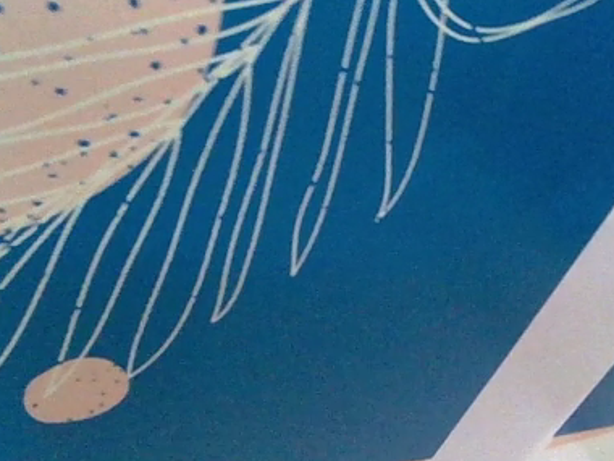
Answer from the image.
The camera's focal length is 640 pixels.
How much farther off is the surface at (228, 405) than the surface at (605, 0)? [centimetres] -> 6.1 cm
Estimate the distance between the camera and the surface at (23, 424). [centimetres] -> 24.1 cm
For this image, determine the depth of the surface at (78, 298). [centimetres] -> 21.5 cm
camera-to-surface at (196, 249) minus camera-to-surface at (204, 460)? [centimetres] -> -7.7 cm
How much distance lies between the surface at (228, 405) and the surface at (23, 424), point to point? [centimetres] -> 8.0 cm
